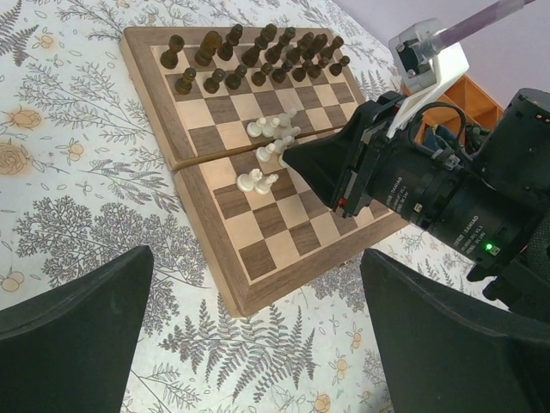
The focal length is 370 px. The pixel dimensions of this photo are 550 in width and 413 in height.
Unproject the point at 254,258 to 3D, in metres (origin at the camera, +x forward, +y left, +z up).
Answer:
(0.342, 0.019, -0.048)

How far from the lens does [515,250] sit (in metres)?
0.250

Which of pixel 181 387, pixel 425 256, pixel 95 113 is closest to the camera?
pixel 181 387

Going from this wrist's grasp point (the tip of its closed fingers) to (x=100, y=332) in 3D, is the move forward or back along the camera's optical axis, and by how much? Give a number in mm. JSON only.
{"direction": "back", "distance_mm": 50}

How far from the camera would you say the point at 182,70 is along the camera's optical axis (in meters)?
0.365

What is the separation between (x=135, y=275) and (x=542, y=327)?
115 mm

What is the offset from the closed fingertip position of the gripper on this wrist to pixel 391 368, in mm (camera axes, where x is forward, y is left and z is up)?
(-32, -44, -31)

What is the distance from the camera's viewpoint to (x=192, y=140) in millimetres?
344

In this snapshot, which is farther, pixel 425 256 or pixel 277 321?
pixel 425 256

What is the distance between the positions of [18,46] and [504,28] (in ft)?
2.068

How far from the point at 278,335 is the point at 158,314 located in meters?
0.118

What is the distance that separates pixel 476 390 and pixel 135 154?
327 mm

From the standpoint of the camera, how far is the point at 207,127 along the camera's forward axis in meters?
0.358

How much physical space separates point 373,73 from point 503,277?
16.64 inches

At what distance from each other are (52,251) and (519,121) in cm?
33.7

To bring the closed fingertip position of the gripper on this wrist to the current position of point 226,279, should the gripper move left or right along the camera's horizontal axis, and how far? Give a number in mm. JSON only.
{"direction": "left", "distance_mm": 36}

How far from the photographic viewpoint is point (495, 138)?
0.792 ft

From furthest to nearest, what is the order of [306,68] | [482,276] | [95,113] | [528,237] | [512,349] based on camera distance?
[306,68]
[95,113]
[482,276]
[528,237]
[512,349]

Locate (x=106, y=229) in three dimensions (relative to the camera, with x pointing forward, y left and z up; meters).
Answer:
(0.305, 0.142, -0.019)

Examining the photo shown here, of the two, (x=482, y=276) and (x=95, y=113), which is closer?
(x=482, y=276)

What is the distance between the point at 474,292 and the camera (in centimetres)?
54.0

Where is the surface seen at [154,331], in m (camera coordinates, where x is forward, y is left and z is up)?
(0.300, 0.100, -0.103)

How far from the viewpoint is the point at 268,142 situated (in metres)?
0.393

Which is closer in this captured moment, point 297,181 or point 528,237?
point 528,237

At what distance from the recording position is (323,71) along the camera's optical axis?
477mm

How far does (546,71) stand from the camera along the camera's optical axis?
1.956 feet

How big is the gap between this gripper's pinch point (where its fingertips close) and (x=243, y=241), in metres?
0.193
